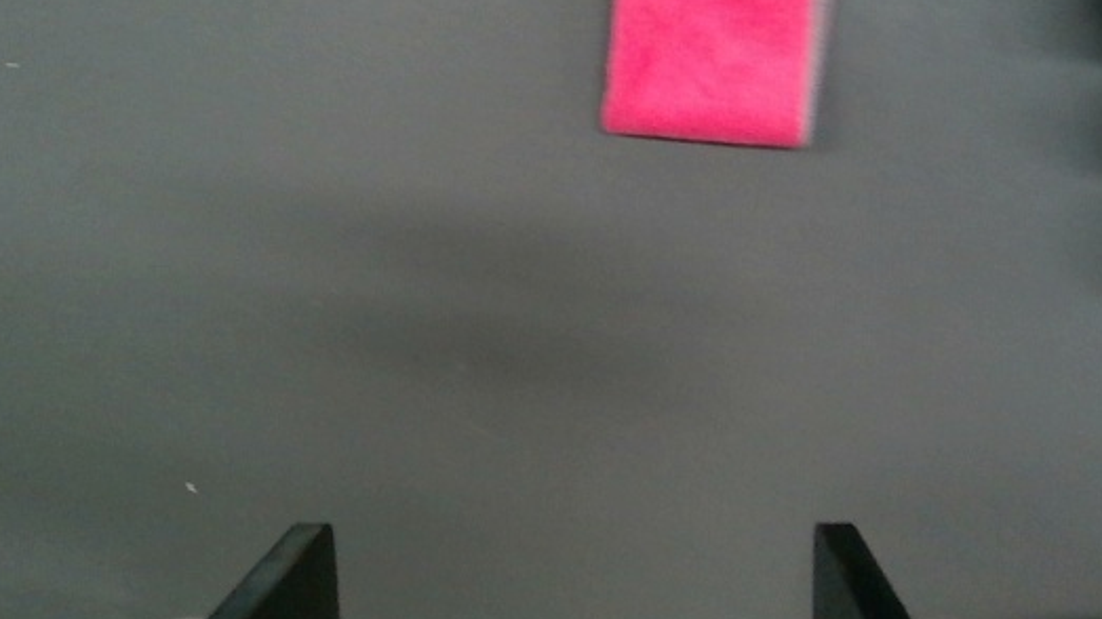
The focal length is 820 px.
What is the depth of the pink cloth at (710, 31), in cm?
47.4
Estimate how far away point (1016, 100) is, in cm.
46.6
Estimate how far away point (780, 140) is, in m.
0.482
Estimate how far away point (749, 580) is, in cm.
57.2
